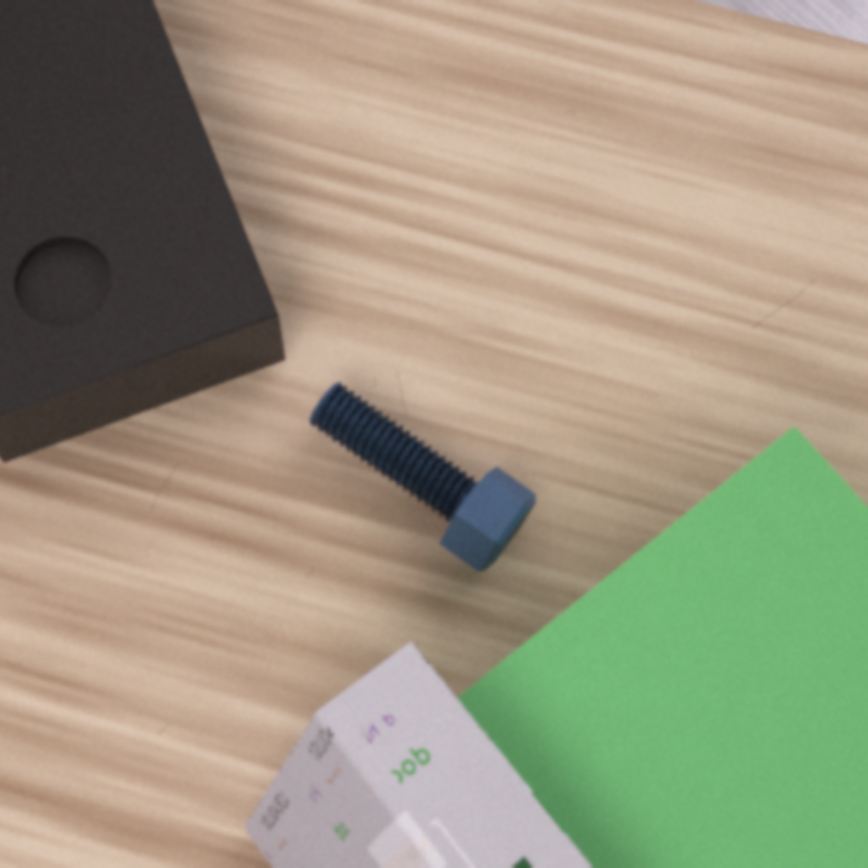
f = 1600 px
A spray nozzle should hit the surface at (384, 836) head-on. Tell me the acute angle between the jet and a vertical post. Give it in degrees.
around 74 deg

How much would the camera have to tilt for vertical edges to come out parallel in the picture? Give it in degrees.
around 73 deg

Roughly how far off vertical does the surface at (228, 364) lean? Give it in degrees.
around 0 deg

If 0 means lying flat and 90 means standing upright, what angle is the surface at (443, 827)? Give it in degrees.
around 16 deg

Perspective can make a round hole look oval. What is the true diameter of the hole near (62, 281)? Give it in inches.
around 0.8 inches

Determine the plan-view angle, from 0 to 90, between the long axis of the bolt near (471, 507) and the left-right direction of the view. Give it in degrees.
around 36 deg

